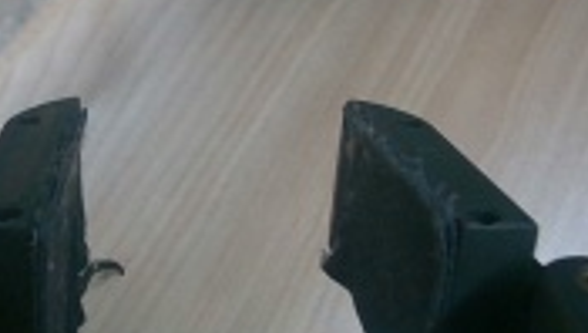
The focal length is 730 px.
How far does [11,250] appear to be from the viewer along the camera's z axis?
70 millimetres

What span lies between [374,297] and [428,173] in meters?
0.018

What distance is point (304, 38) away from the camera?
0.252m

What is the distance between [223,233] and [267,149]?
0.103ft

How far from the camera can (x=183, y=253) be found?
21.0 cm

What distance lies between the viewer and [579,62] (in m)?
0.268

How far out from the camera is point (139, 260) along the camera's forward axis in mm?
206

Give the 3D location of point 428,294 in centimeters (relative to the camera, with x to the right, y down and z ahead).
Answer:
(1.3, 1.3, 8.2)

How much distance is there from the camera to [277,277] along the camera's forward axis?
0.213 m

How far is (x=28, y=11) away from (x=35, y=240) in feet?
0.597

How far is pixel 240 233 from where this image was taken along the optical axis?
0.709 ft

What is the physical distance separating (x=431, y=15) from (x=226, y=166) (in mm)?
95

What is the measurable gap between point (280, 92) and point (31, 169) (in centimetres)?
16.3

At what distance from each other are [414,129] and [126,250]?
0.129 metres

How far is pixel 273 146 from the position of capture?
23.1 cm

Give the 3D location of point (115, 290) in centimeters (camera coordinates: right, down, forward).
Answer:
(-5.0, 3.5, 20.1)

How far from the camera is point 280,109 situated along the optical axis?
23.8 cm

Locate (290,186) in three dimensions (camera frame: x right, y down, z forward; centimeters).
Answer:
(-0.2, 0.6, 22.6)
